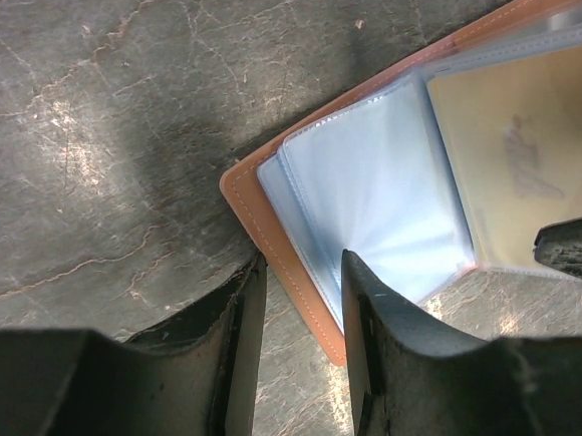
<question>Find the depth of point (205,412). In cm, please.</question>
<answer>~6.1 cm.</answer>
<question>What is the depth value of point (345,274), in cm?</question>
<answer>~13.1 cm.</answer>
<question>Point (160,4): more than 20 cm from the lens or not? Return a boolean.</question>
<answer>False</answer>
